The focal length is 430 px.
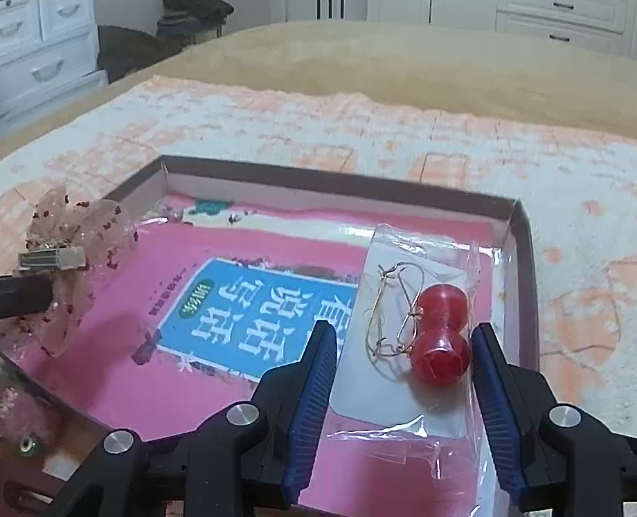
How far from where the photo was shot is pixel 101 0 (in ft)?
5.34

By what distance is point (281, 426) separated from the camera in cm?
7.8

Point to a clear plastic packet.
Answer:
(401, 384)

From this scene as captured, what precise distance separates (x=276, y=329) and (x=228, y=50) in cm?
95.4

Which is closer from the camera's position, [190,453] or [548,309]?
[190,453]

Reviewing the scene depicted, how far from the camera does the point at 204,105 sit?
0.58m

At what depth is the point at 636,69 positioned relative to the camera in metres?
0.95

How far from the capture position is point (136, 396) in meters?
0.21

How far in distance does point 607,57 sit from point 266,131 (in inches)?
50.05

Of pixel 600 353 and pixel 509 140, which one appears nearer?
pixel 600 353

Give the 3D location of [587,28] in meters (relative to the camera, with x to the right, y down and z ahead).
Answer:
(1.509, -1.345, 1.834)

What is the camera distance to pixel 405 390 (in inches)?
4.48

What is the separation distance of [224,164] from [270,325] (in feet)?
0.52

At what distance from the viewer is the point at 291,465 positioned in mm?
72

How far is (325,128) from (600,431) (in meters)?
0.45

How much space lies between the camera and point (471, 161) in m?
0.38

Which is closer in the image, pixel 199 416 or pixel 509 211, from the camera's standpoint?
pixel 199 416

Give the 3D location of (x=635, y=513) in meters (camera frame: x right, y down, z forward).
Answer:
(0.121, 0.110, 0.114)
